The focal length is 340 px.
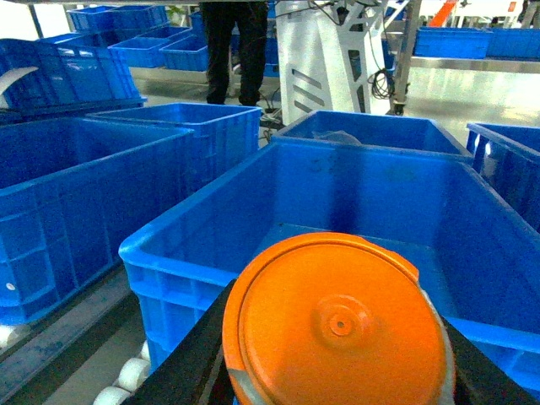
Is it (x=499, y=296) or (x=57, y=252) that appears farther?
(x=57, y=252)

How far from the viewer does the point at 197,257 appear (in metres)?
0.35

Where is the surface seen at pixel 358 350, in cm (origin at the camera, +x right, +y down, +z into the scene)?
(1.5, 2.6, 6.3)

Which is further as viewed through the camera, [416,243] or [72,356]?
[416,243]

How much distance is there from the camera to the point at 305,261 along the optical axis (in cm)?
7.1

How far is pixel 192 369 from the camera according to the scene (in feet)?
0.20

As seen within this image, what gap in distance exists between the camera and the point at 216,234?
392mm

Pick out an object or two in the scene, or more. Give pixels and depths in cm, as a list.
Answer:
- orange cap (337, 324): 6.5 cm

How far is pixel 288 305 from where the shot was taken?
6.6 cm

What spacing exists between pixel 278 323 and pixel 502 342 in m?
0.17

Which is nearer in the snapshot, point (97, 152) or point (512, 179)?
point (512, 179)

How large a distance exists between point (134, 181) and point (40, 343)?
26.0 cm

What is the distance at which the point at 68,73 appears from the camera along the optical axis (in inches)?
37.25

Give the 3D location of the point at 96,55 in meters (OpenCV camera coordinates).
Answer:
(-0.554, -0.480, 1.043)

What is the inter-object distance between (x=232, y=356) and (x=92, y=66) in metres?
1.20

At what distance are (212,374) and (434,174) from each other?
1.929 feet

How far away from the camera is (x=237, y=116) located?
90.7 centimetres

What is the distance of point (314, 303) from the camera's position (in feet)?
0.22
